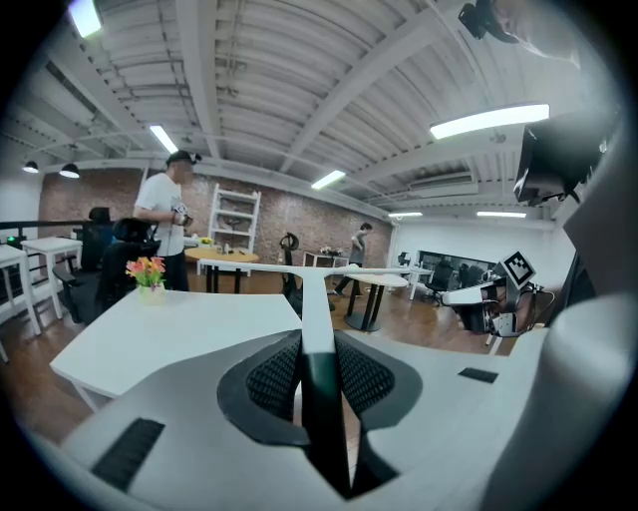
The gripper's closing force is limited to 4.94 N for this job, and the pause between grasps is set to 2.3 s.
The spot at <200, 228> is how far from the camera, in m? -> About 3.13 meters.
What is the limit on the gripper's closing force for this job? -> The gripper's closing force is limited to 4.94 N.
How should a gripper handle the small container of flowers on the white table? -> Gently, keeping it upright.
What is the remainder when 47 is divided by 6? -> The remainder is 5.
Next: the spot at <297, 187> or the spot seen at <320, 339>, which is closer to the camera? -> The spot seen at <320, 339>.
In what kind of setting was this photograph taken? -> It was taken in an open indoor workspace with tables, chairs and a brick wall.
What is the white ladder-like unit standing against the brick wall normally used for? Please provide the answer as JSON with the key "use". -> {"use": "holding or displaying items on its shelves"}
